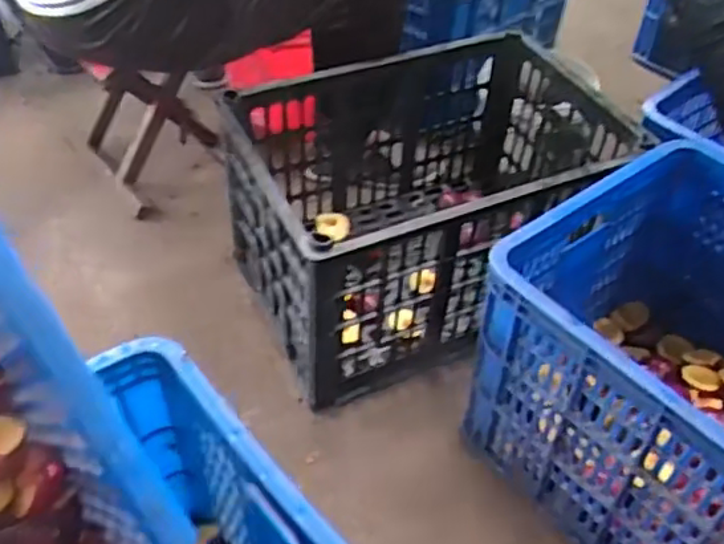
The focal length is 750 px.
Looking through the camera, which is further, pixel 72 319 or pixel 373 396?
pixel 72 319

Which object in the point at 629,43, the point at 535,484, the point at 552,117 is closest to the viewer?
the point at 535,484

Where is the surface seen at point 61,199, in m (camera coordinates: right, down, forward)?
(-0.559, -0.135, 1.393)

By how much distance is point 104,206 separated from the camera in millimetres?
1238

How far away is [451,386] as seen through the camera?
3.380 feet

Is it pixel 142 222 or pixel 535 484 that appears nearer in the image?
pixel 535 484

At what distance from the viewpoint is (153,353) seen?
668 mm

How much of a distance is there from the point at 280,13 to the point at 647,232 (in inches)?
24.17

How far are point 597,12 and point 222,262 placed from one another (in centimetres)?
127.3

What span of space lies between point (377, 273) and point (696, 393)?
425 millimetres

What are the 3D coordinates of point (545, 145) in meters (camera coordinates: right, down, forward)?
(0.287, -0.198, 1.171)

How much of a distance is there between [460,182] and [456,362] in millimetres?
374

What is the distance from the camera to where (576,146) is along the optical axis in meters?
1.123

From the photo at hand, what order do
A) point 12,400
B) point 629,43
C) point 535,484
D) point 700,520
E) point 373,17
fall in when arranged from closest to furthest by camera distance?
1. point 12,400
2. point 700,520
3. point 535,484
4. point 373,17
5. point 629,43

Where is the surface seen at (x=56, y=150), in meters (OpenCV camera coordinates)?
(-0.583, -0.231, 1.426)

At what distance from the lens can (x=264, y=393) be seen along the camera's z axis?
41.49 inches

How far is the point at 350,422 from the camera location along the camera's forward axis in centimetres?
100.2

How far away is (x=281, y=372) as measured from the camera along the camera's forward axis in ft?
3.441

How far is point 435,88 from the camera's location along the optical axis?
1.176 m

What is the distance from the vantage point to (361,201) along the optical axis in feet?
4.002

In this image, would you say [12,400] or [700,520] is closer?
[12,400]

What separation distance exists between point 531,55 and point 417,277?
0.425m

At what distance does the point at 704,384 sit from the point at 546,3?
32.20 inches
